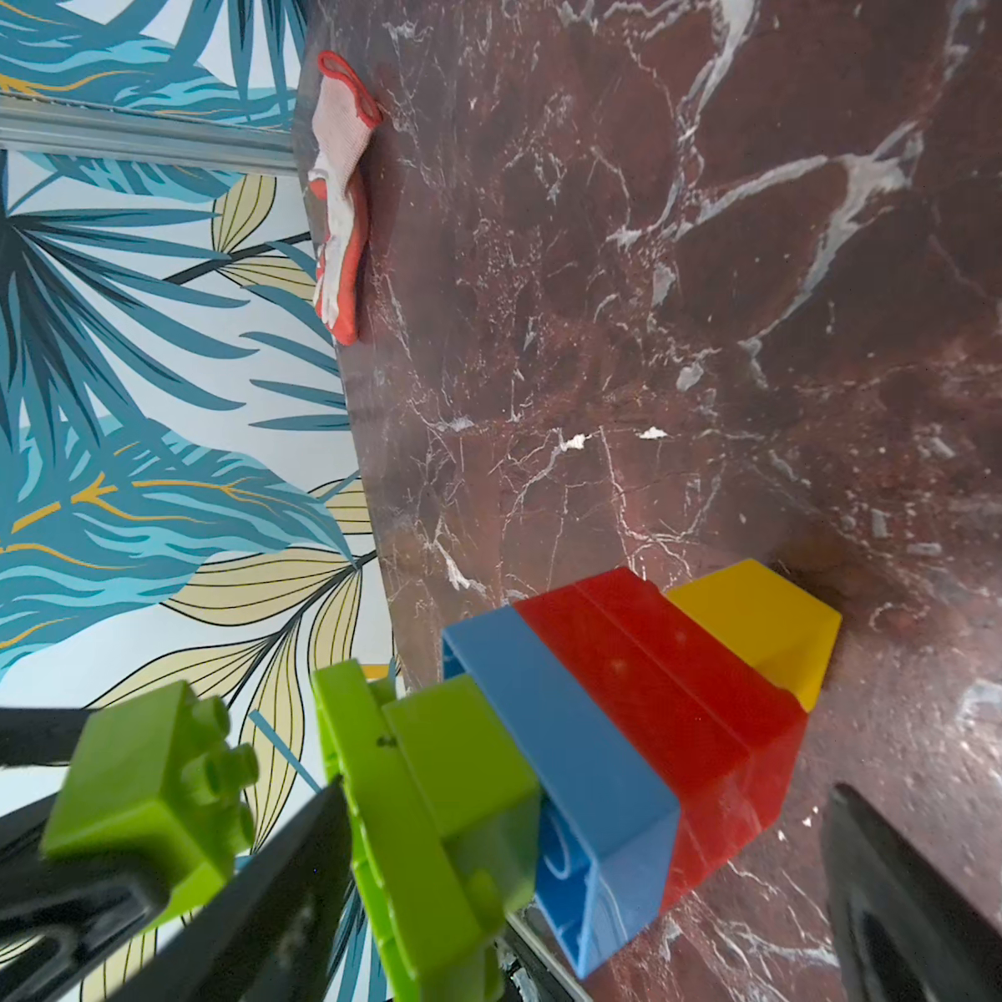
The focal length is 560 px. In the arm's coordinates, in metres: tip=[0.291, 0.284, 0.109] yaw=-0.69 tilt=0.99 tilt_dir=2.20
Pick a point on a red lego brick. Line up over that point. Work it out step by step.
Red lego brick: pixel (690, 749)
Going straight down, the gripper lands at: (584, 813)
Gap right in the picture ≈ -0.002 m
Gap up in the picture ≈ -0.001 m
Picture right, in the arm's axes = (cos(yaw), sin(yaw)) = (cos(-0.69), sin(-0.69)) = (0.771, -0.637)
Picture up, in the arm's axes = (-sin(yaw), cos(yaw)) = (0.637, 0.771)
Move = gap right × picture right + gap up × picture up = -0.002 × (0.771, -0.637) + (-0.001) × (0.637, 0.771) = (-0.002, 0.001) m
Target = tip + move = (0.291, 0.284) + (-0.002, 0.001) = (0.289, 0.285) m
Distance to move = √((-0.002)² + 0.001²) = 0.002 m
Lined up before moving (within 0.02 m)? 0.002 < 0.02, so yes
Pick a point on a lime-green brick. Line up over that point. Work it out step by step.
Lime-green brick: pixel (151, 795)
Going straight down, the gripper lands at: (584, 813)
Gap right in the picture ≈ -0.052 m
Gap up in the picture ≈ -0.004 m
Picture right, in the arm's axes = (cos(yaw), sin(yaw)) = (cos(-0.69), sin(-0.69)) = (0.771, -0.637)
Picture up, in the arm's axes = (-sin(yaw), cos(yaw)) = (0.637, 0.771)
Move = gap right × picture right + gap up × picture up = -0.052 × (0.771, -0.637) + (-0.004) × (0.637, 0.771) = (-0.043, 0.030) m
Target = tip + move = (0.291, 0.284) + (-0.043, 0.030) = (0.248, 0.314) m
Distance to move = √((-0.043)² + 0.030²) = 0.052 m
Lined up before moving (within 0.02 m)? 0.052 ≥ 0.02, so no
